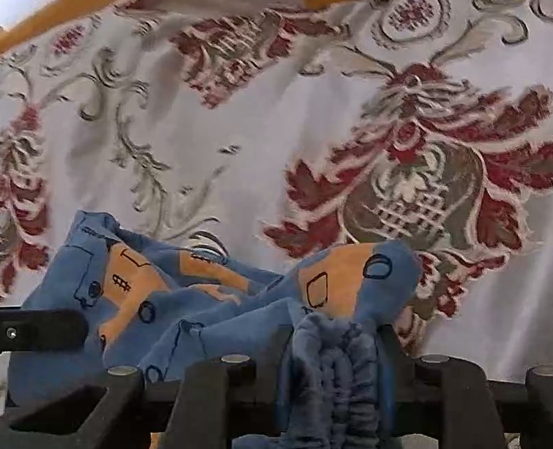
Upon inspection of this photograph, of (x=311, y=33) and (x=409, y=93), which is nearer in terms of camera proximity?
(x=409, y=93)

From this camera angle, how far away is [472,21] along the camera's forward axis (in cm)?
32.5

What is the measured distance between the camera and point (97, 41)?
0.446m

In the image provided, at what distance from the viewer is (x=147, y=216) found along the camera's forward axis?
1.244 feet

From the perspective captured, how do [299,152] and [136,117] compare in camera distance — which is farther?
[136,117]

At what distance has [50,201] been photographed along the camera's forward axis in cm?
39.2

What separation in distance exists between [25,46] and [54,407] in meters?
0.521

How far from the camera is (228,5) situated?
0.483m

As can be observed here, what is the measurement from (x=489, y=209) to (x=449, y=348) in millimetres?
64

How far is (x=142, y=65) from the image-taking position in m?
0.441

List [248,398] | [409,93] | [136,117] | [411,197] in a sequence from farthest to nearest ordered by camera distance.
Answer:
[136,117] > [409,93] > [411,197] > [248,398]

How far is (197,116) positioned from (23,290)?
0.199 meters

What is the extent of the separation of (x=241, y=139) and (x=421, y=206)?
0.168 metres

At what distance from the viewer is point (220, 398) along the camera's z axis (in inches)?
3.19

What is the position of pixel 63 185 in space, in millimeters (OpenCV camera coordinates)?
(-172, -30, 390)

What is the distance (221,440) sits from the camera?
6.8 centimetres

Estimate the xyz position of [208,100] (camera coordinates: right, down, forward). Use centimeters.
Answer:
(-5.8, -10.2, 41.7)

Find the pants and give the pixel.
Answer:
(192, 290)
